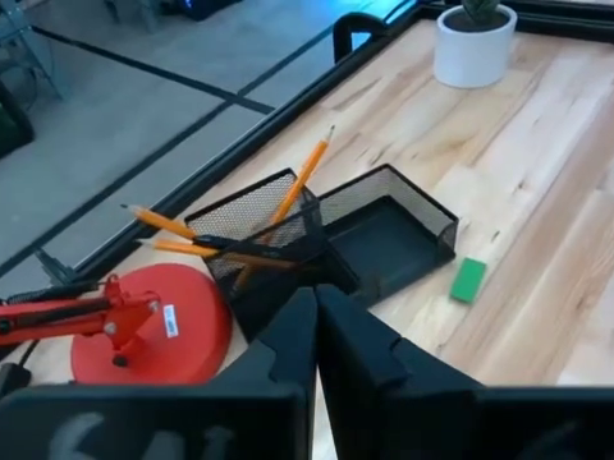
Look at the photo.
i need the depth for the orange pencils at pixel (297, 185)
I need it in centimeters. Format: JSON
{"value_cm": 36.7}
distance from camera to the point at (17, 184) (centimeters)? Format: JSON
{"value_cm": 208.2}
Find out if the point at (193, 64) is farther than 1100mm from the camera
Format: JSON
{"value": true}
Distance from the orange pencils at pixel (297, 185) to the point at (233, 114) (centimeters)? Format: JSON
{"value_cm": 194.7}
